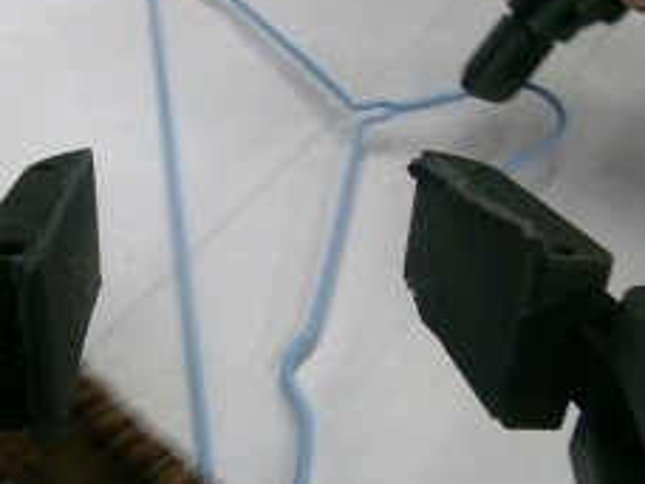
| farther one between point 615,18 and point 41,329 | point 615,18 |
| point 309,242 distance from viewpoint (inches) | 11.4 |
| more distant of point 89,465 / point 168,301 | point 168,301 |
| camera depth of point 366,338 (inches) | 10.5 |
| Distance (point 168,301, point 615,18) (inches) | 9.0 |
| measured depth of point 137,244 (inches) | 10.5 |
